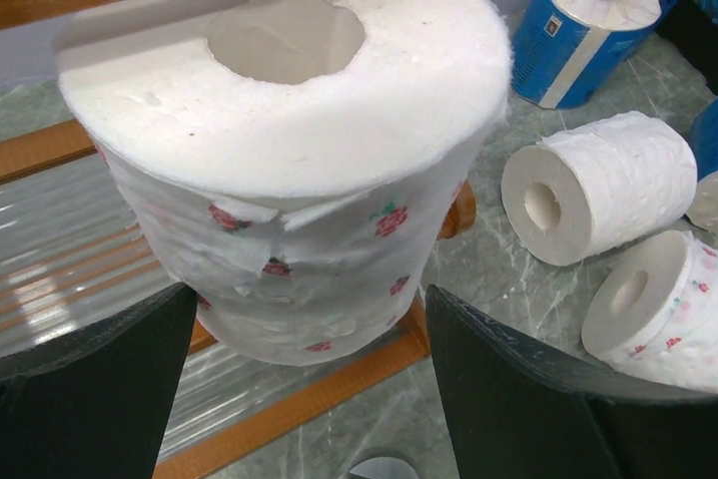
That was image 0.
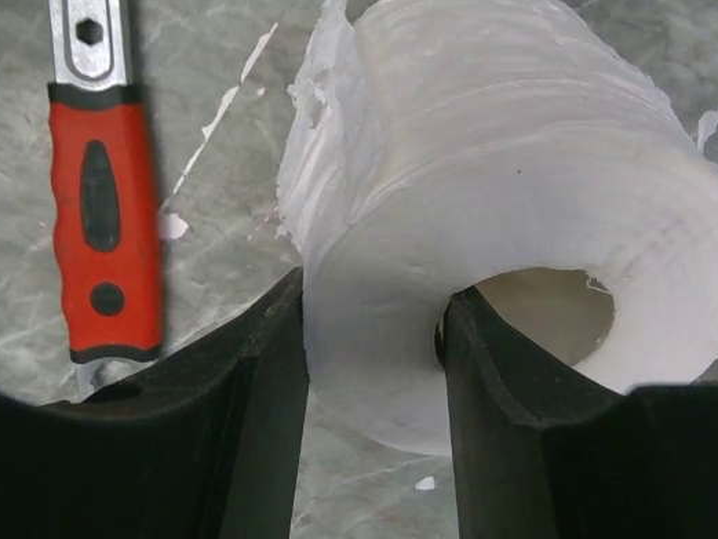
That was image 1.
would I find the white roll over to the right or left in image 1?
right
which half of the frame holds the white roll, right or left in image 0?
right
